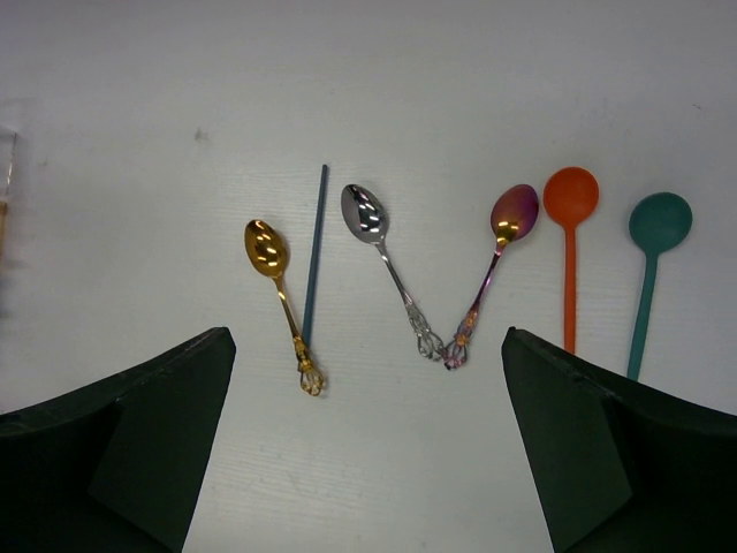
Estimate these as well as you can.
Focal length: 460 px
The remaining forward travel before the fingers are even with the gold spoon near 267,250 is 19.5 centimetres.
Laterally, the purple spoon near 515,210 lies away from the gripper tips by 11.7 centimetres right.
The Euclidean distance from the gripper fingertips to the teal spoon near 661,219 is 29.1 centimetres.
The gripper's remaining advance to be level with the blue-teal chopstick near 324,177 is 25.4 centimetres.
